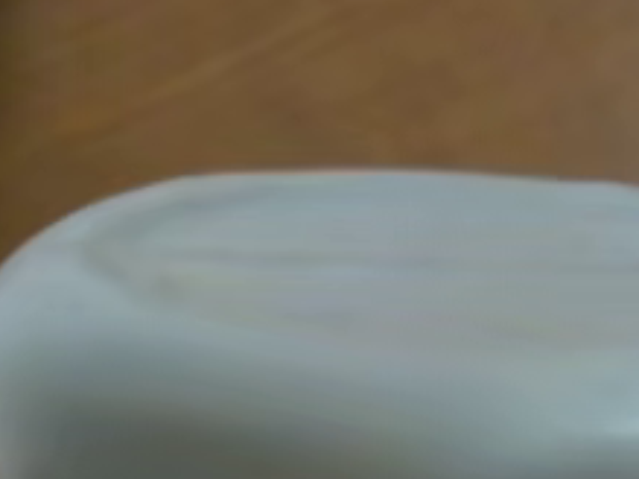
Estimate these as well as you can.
the point at x=409, y=80 depth estimate = 11 inches
depth separation the point at x=51, y=451 to the point at x=494, y=121 = 8 inches
the point at x=229, y=62 depth from viewpoint = 11 inches
distance between the point at x=494, y=121 and the point at x=299, y=124 = 2 inches
estimated depth of the point at x=100, y=74 = 11 inches
camera-to-point at x=21, y=10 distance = 11 inches
the point at x=299, y=124 depth value = 11 inches
the point at x=51, y=451 → the point at x=21, y=10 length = 10 inches
